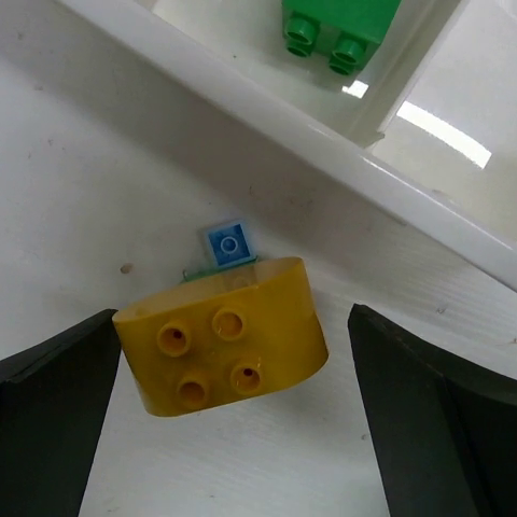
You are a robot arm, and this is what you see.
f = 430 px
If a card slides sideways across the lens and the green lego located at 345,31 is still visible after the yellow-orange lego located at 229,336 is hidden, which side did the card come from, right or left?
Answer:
left
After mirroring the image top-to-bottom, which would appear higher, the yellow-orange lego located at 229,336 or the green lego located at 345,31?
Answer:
the yellow-orange lego
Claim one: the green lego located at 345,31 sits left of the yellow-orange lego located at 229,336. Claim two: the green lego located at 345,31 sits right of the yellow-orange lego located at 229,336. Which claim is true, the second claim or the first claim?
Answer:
the second claim
